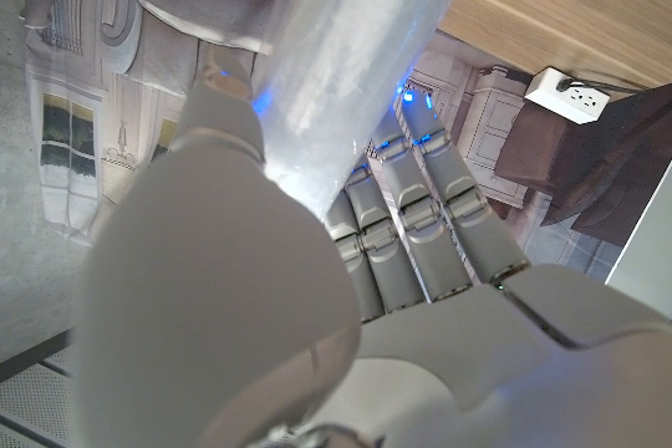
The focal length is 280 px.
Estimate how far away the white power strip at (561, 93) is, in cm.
56.4
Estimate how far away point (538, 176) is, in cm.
68.7
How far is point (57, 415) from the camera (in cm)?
102.3
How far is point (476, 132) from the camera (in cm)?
68.3
